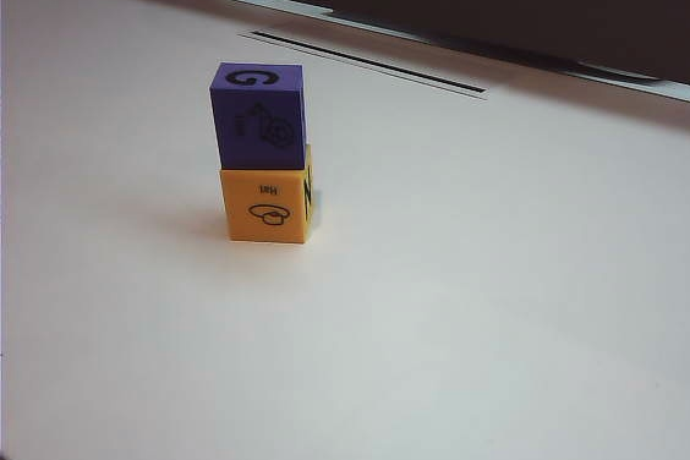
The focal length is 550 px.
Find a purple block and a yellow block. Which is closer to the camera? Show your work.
Purple block: at (257, 98), depth ~ 32.2 cm
Yellow block: at (267, 202), depth ~ 35.8 cm
Comparison: 32.2 < 35.8
Closer: purple block
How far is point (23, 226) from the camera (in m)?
0.370
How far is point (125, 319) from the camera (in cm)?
30.5
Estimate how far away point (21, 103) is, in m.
0.543
